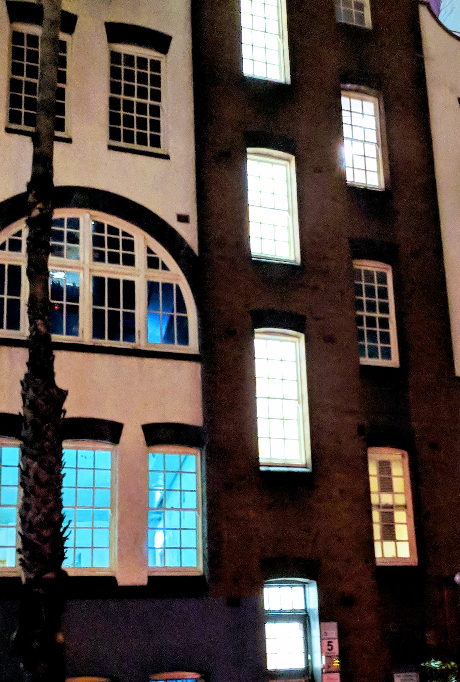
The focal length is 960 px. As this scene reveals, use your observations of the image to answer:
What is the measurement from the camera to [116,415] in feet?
54.0

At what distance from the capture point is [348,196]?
786 inches

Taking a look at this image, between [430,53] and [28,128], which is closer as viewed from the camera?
[28,128]

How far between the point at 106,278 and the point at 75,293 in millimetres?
671

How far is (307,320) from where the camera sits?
18.6m

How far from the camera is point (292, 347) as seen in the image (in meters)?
18.6

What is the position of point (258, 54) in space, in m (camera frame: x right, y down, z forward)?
(0.61, -6.00, 20.43)

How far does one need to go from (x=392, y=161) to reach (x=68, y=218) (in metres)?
7.39

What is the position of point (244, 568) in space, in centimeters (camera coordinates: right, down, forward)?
(26, 396, 1659)

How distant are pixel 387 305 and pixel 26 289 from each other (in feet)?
24.4

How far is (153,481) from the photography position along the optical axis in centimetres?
1664

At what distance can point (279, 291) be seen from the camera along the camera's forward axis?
60.8ft

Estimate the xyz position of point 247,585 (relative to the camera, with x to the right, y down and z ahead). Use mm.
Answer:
(310, 4248, 16517)

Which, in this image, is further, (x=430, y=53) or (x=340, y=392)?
(x=430, y=53)

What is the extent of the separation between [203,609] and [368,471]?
4.39 metres

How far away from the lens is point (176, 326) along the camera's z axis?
17.6m

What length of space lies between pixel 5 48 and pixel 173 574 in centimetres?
986

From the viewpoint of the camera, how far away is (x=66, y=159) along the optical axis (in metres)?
17.5

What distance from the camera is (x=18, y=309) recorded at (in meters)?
16.5

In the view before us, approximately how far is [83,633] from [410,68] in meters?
14.1

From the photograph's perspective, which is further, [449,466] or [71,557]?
[449,466]
